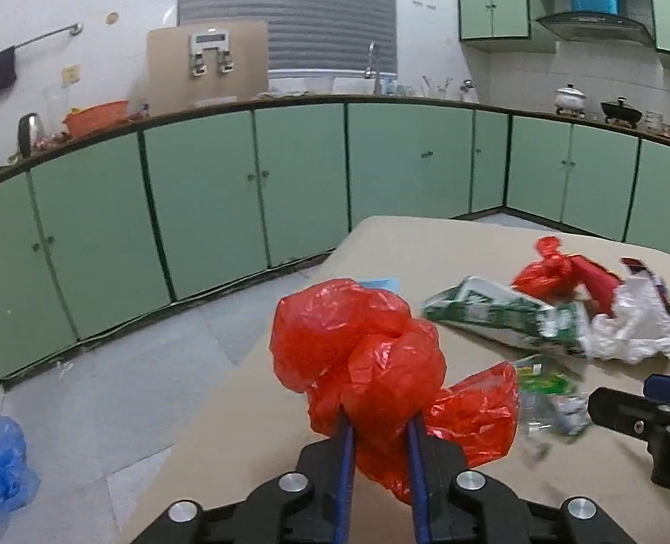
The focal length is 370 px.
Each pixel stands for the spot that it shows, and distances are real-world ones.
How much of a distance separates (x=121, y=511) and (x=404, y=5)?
2.943 m

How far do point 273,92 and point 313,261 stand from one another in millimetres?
823

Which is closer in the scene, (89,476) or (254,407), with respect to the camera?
(254,407)

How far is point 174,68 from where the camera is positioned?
49.06 inches

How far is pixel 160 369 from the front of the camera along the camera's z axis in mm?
1072

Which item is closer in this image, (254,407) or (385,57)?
(254,407)

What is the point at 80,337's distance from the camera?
115.7cm

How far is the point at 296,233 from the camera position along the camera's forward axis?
1600 mm

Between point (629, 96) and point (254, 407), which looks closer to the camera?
point (254, 407)

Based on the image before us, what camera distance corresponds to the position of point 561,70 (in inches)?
81.90

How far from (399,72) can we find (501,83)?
1066 mm

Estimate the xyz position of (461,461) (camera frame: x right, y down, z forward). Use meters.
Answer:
(0.031, 0.047, 0.078)

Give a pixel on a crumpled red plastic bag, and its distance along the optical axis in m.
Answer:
[368,354], 0.112 m

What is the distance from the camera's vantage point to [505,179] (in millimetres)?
2340

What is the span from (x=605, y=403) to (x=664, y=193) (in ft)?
7.138

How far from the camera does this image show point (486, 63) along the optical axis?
101.24 inches

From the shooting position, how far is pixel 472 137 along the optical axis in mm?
2008

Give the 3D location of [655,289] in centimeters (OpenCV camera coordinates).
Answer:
(25.2, 0.5, 20.6)
